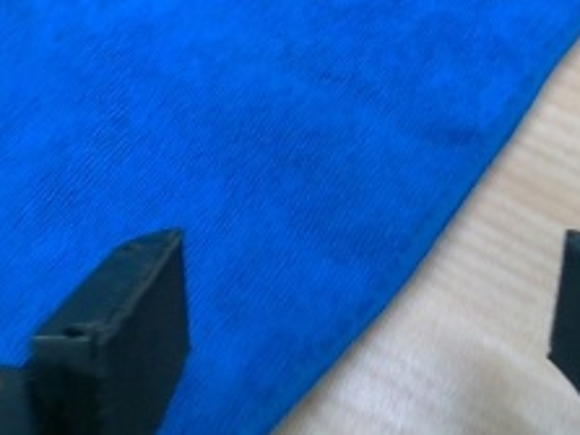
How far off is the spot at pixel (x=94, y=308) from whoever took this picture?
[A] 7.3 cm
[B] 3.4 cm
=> A
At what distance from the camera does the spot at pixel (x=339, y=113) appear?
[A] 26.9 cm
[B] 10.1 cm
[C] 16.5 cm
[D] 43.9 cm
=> C
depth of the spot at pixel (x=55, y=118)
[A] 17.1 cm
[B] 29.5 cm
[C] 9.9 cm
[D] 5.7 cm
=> A
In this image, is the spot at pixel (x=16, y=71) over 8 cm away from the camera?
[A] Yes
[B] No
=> A
